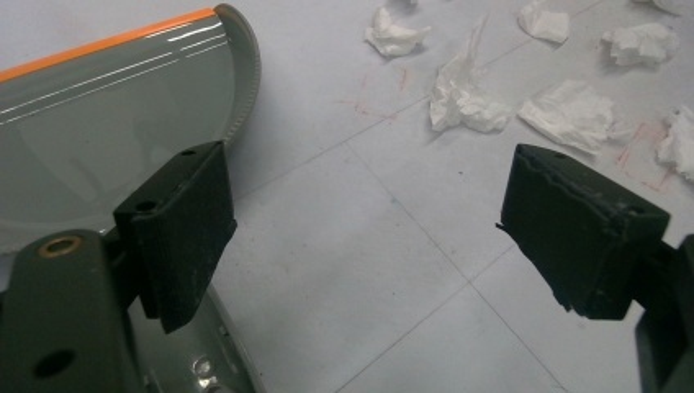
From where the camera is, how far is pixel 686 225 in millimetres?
172

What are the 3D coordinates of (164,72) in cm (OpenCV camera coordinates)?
(-10.5, -7.2, 20.4)

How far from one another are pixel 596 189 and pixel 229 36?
0.689ft

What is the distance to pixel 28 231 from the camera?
0.153 metres

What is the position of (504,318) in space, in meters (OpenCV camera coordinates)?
(0.065, 0.050, 0.147)

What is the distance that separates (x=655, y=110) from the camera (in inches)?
8.25

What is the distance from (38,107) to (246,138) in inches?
4.38

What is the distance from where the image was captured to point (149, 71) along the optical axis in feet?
0.667

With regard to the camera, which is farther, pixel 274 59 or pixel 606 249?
pixel 274 59

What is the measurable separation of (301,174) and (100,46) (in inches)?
5.80

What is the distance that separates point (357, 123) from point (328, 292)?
0.093m

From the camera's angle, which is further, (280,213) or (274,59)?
(274,59)

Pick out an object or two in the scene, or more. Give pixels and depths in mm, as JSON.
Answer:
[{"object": "dustpan", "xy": [100, 123], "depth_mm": 185}]

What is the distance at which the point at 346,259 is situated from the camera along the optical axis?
0.156 meters

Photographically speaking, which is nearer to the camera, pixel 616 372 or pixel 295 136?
pixel 616 372

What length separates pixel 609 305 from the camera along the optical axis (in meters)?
0.073

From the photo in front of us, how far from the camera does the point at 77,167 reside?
0.561ft

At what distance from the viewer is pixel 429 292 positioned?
151mm
